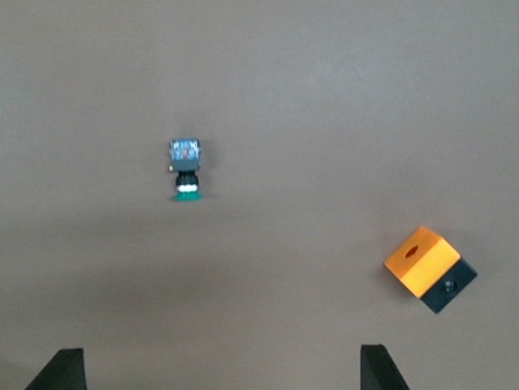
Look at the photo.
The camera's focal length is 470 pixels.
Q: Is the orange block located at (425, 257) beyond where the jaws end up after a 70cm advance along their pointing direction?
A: no
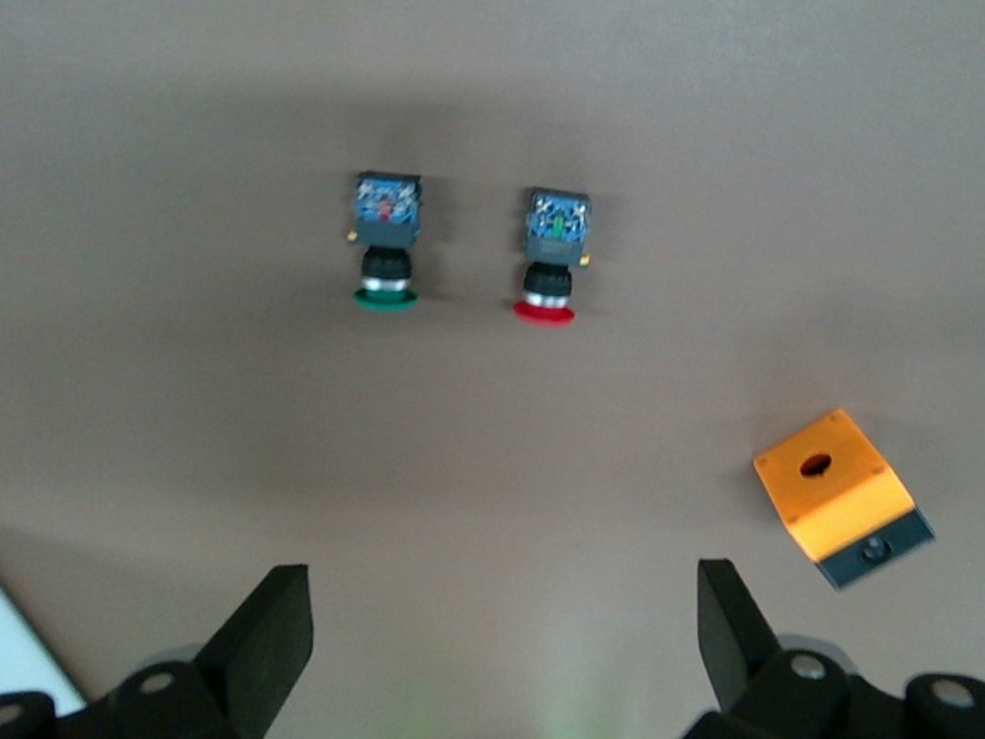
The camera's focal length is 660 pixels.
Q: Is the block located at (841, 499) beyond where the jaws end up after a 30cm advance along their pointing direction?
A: no
